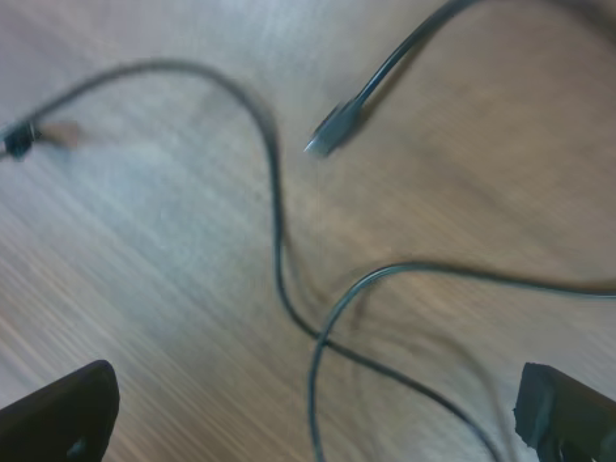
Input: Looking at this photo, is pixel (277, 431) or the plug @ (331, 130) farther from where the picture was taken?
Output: pixel (277, 431)
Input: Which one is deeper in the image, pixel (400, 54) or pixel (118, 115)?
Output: pixel (118, 115)
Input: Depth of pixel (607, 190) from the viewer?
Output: approx. 137 millimeters
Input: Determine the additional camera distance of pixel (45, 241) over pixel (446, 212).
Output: approx. 112 millimeters
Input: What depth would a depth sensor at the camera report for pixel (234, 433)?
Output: approx. 249 millimeters
